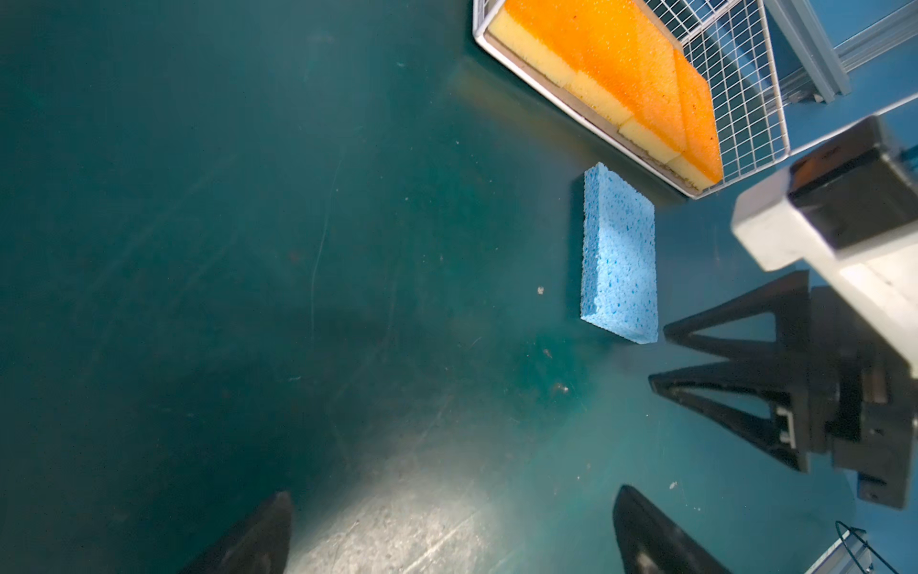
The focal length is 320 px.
How much do the fingers need to go left or right to get in line with the light blue sponge located at (619, 246)? Measure in centimetres.
=> Just about 12.7 cm right.
